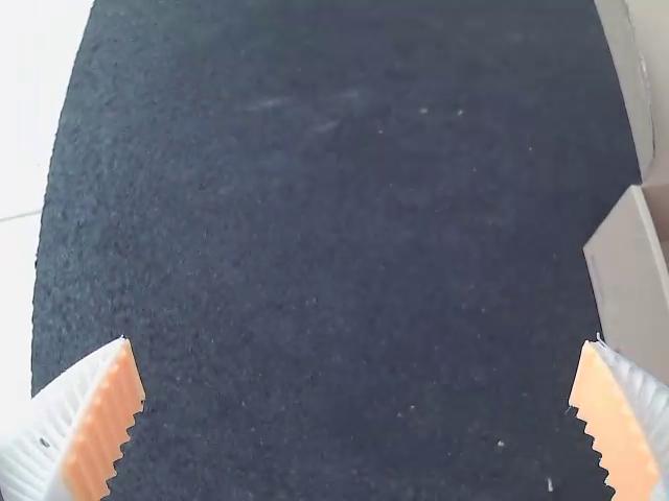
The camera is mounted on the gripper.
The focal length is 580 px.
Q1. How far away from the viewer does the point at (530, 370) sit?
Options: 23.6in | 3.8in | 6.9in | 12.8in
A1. 12.8in

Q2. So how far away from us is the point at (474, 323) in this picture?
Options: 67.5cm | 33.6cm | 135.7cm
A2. 33.6cm

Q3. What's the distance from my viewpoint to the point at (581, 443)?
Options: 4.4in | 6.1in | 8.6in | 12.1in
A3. 12.1in

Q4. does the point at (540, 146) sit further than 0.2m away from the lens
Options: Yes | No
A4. Yes

